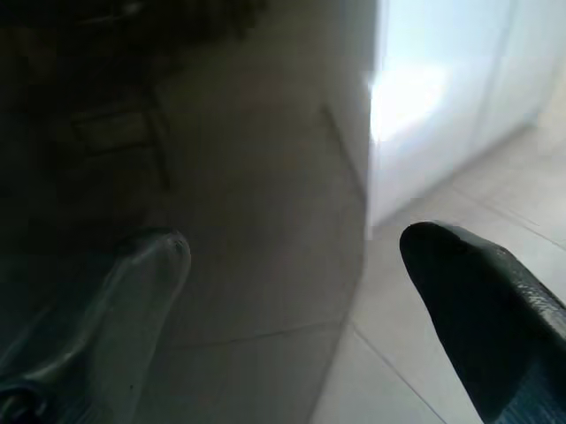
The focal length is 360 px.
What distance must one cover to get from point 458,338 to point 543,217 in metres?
1.057

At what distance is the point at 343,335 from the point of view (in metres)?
0.815

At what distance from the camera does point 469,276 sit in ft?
0.243

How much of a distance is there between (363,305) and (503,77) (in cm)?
64.0

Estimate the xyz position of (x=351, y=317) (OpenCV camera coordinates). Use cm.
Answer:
(15.7, 26.5, 83.7)

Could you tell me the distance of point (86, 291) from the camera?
6.3 cm

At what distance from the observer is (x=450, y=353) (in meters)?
0.081

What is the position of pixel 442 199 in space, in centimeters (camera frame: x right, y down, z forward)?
(45.2, -1.9, 101.8)

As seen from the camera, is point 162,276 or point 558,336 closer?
point 558,336

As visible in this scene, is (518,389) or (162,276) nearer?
(518,389)

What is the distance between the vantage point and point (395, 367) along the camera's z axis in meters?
0.746

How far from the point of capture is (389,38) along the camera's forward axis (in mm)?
525

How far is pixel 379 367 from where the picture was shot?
2.478 ft

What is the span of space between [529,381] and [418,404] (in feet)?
2.488

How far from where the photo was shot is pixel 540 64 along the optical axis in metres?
0.894

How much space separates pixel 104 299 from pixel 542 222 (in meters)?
1.103

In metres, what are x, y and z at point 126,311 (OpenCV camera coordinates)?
(-0.031, 0.021, 0.069)

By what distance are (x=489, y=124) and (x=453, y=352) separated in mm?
992

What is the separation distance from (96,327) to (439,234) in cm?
7.8

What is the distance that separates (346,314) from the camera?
844mm

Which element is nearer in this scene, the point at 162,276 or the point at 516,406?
the point at 516,406
